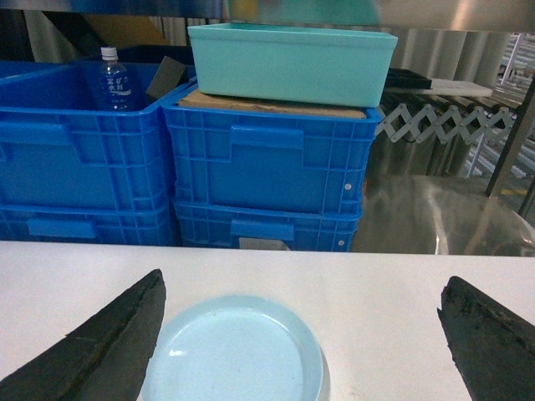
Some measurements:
How far must I push the gripper forward so the fingertips line up with the blue tray? I need it in inches. 6.4in
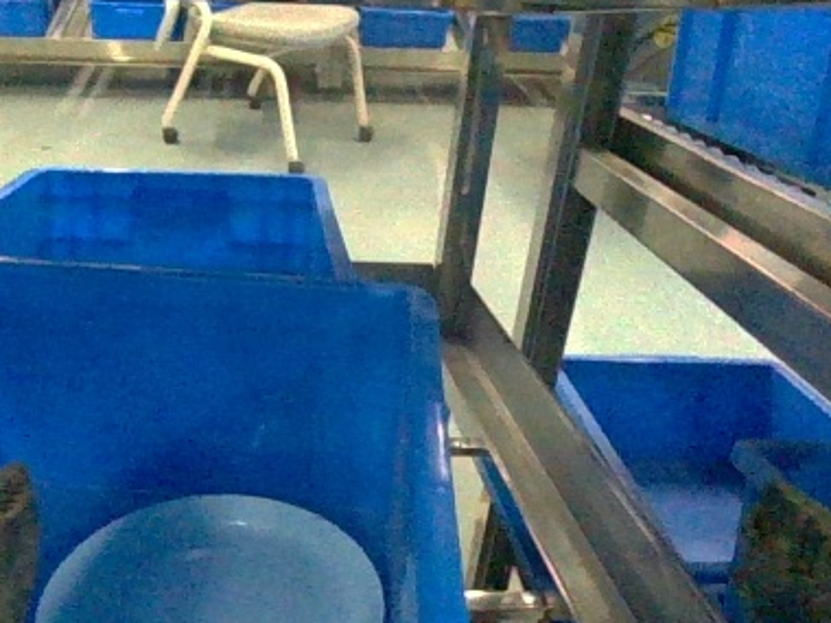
How far must I push the gripper forward so the fingertips line up with the tray at (211, 621)? I need it in inches. 10.0in
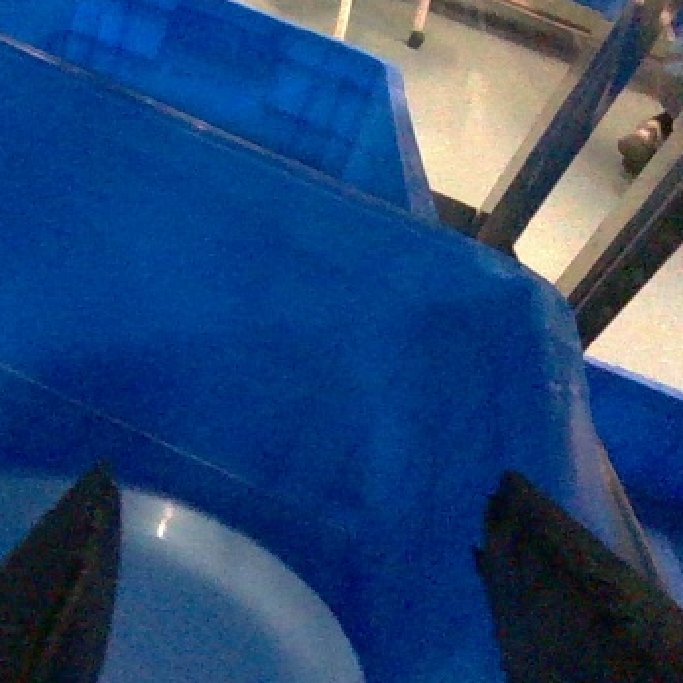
How far must I push the gripper forward so the fingertips line up with the tray at (227, 670)? I need it in inches. 4.8in
